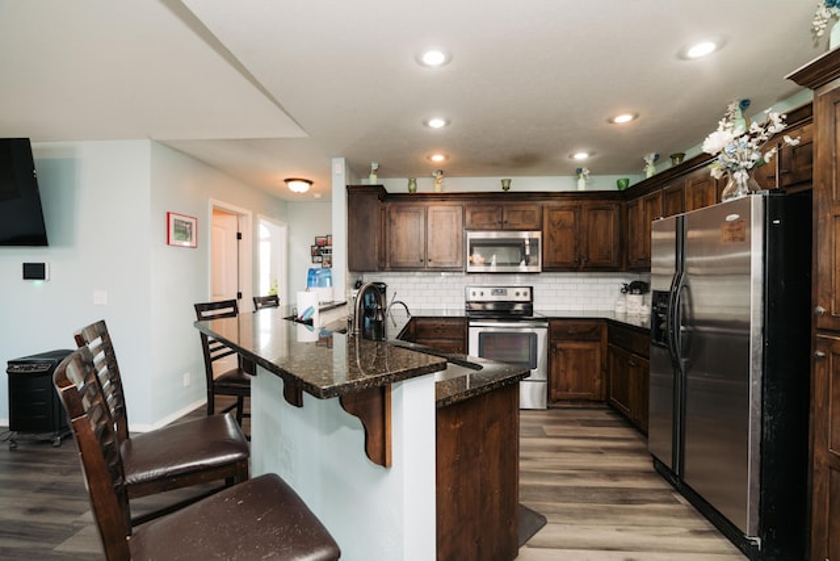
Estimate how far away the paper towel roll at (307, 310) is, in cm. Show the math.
Edge pixels: (312, 290), (312, 325)
True size: about 19.7 cm
Apparent size = 325 - 290 = 35 px
Focal length: about 390 px
Distance = focal length * true size / apparent size = 390 * 19.7 / 35 = 219.5 cm
